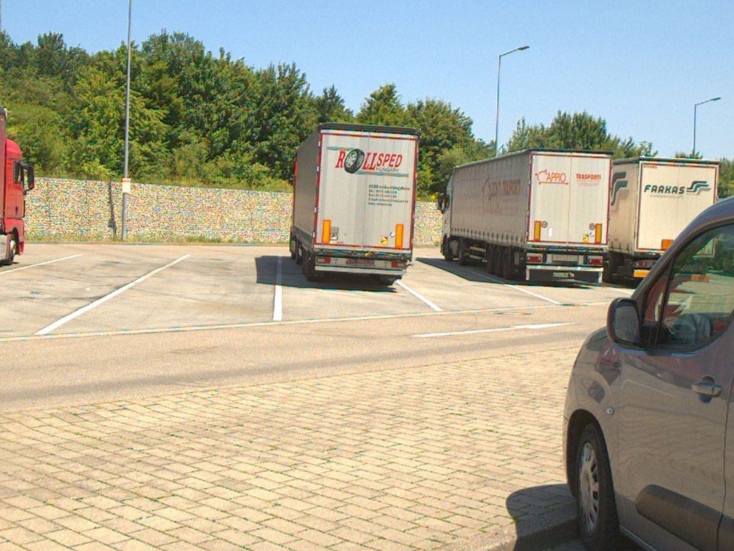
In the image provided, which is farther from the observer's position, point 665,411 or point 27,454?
point 27,454

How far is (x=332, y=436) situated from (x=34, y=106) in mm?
44269

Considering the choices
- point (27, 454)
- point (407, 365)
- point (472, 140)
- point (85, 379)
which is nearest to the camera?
point (27, 454)

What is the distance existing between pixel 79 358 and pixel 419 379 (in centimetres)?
444

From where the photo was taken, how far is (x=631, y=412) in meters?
4.98

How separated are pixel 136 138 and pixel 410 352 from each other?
40925 mm

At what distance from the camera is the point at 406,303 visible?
2382cm

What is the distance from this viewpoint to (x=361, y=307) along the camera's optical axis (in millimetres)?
22346

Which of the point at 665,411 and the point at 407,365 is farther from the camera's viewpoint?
the point at 407,365

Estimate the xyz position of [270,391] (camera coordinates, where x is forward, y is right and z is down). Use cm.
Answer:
(917, -84, 96)

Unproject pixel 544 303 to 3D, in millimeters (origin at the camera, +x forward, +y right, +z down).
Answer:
(26018, 4308, 633)

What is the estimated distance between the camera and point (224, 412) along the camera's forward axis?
26.8 ft

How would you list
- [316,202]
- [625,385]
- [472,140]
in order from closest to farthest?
[625,385] → [316,202] → [472,140]

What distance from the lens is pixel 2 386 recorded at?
983cm

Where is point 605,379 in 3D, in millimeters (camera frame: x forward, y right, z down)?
(5256, 1164, 484)

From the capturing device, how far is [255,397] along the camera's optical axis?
8.88 metres

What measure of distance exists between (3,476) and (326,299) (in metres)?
17.6

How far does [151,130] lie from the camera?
52190mm

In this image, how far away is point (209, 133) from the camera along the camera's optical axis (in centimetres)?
5590

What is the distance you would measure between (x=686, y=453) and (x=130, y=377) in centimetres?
730

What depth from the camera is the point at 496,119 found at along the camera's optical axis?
228ft

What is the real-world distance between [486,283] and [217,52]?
108ft

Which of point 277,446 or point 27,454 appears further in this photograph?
point 277,446
